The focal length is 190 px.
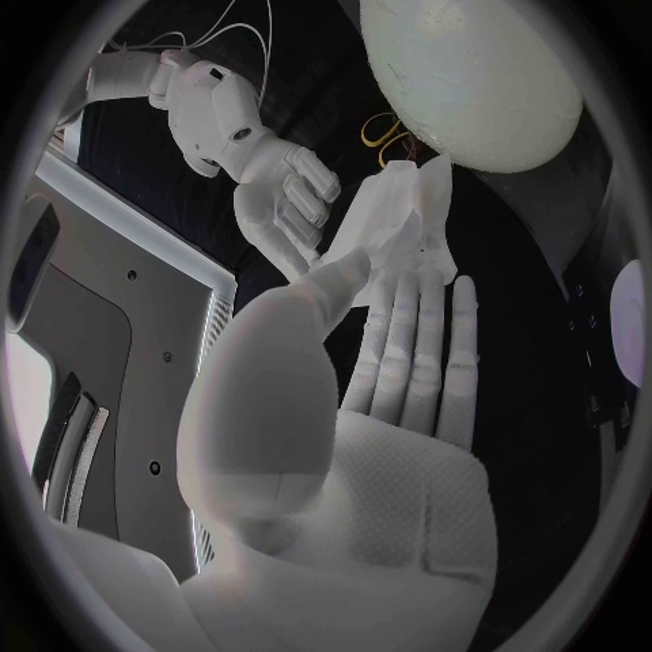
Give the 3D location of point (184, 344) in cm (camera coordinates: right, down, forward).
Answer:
(-107.1, 10.2, 112.4)

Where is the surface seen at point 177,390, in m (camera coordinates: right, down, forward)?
(-1.057, 0.355, 1.008)

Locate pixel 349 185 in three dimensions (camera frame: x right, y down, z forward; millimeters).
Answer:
(113, -593, 850)

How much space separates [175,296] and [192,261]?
0.981 feet

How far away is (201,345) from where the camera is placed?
1.242m

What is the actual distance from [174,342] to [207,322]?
12.05 inches

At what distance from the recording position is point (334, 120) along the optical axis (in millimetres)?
768

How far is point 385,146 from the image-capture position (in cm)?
24.8

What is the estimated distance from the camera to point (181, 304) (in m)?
1.153

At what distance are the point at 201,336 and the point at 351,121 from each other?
155.3 centimetres

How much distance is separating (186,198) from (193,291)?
0.585 meters

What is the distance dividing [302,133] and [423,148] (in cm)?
94.9

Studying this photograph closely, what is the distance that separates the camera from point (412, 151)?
24.6cm

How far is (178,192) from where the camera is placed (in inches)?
36.19

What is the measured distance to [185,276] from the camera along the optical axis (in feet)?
3.969

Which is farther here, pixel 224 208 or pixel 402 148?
pixel 224 208

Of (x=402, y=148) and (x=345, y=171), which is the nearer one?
(x=402, y=148)

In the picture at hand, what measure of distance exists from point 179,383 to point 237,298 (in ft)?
2.515

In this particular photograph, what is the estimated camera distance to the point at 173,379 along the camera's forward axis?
39.39 inches

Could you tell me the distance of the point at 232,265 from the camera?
1555 mm
